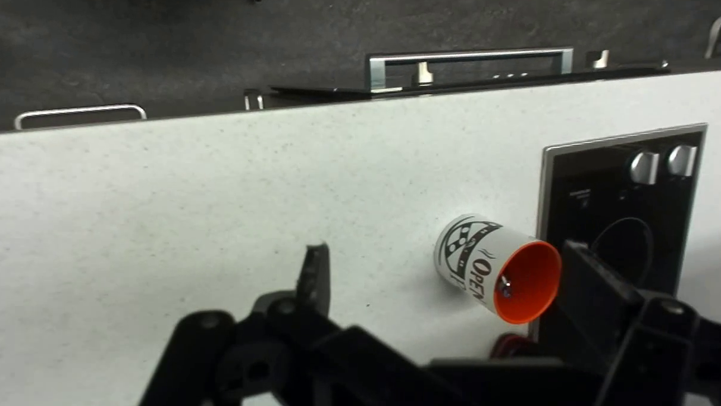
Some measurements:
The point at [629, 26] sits 173 cm from the camera.
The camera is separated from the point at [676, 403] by 8 cm.
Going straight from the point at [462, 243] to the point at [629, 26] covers 177 cm.
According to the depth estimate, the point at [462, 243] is 43 cm from the camera.
